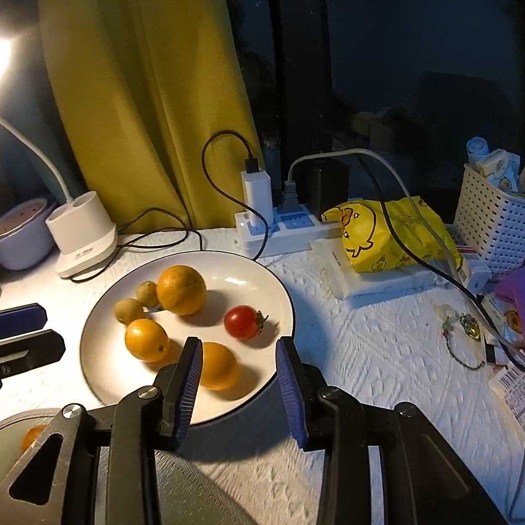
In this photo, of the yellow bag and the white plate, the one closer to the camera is the yellow bag.
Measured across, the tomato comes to 1 in.
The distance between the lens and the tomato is 7 in.
